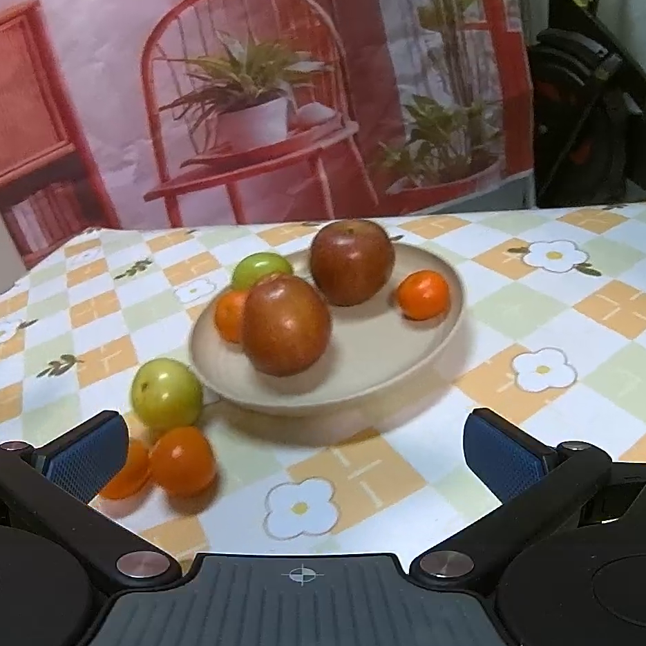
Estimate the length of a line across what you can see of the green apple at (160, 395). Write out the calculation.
Actual span ≈ 4.7 cm
Endpoints: (129, 405), (201, 383)
Apparent span = sqrt((201 - 129)^2 + (405 - 383)^2) = 75 px
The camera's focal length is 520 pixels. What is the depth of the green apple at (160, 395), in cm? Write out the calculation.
Depth = focal length * actual span / apparent span = 520 * 4.7 / 75 = 32.6 cm
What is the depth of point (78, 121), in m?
0.840
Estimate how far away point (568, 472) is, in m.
0.075
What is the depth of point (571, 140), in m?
1.166
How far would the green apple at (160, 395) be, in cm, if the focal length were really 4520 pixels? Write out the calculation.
Depth = focal length * actual span / apparent span = 4520 * 4.7 / 75 = 283.3 cm
